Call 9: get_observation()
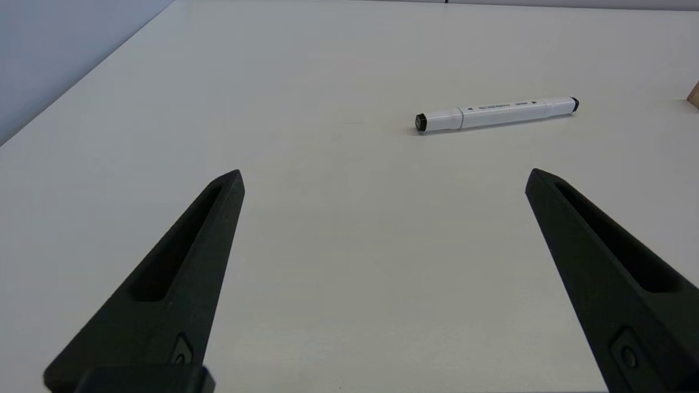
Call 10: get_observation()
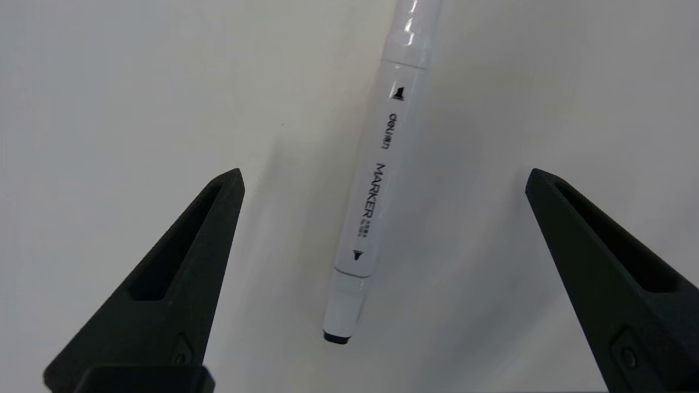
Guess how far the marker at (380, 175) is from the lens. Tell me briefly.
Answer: Relative to the camera, the marker at (380, 175) sits at a depth of 13.2 cm.
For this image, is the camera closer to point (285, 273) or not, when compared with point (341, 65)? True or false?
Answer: False
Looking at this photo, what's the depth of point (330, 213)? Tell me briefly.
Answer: Measured from the camera, point (330, 213) is 15.4 cm away.
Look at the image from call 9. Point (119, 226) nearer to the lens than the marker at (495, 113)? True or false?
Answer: True
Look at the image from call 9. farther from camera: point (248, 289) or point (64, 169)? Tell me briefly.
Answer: Of the pair point (248, 289) and point (64, 169), the one farther out is point (64, 169).
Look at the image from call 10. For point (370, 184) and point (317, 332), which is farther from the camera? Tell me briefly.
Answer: Of point (370, 184) and point (317, 332), the more remote from the camera is point (317, 332).
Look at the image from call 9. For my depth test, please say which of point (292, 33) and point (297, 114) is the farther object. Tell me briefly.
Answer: Of the two, point (292, 33) and point (297, 114), the farther is point (292, 33).
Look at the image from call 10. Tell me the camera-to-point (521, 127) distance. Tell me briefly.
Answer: Point (521, 127) is at a depth of 13.2 cm.
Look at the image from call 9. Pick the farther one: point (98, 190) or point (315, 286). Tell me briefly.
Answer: Between point (98, 190) and point (315, 286), the more distant from the lens is point (98, 190).
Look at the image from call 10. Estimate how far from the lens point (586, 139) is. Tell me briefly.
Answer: From where the picture was taken, point (586, 139) is about 13.0 cm away.
